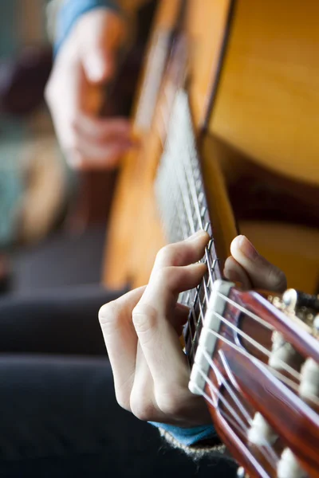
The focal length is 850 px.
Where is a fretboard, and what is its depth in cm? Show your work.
Pixel: (186, 207)
Endpoints: (176, 95), (191, 362)
Apparent size = sqrt((191 - 176)**2 + (362 - 95)**2) = 267 px
True size ~ 17.0 cm
Distance = focal length * true size / apparent size = 850 * 17.0 / 267 = 54.1 cm
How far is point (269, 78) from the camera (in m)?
0.553
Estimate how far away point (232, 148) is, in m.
0.554
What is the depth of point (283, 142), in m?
0.536
